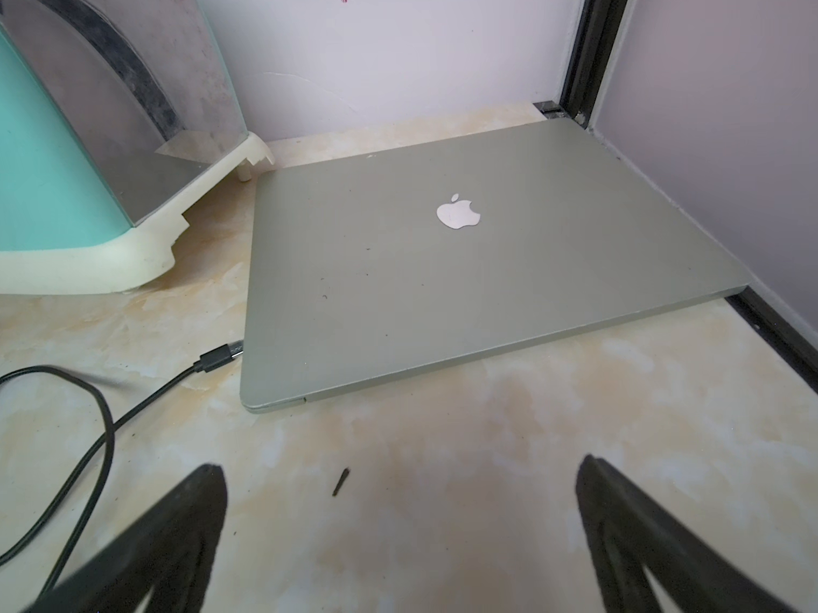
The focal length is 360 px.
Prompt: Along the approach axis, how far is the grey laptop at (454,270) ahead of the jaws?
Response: 17.1 cm

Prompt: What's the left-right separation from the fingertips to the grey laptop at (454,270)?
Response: right 3.5 cm

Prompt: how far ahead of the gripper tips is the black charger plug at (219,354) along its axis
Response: 11.8 cm

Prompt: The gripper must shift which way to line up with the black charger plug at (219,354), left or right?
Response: left

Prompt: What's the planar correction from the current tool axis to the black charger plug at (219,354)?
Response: left 11.5 cm, down 4.9 cm

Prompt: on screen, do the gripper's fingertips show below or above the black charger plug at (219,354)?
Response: below

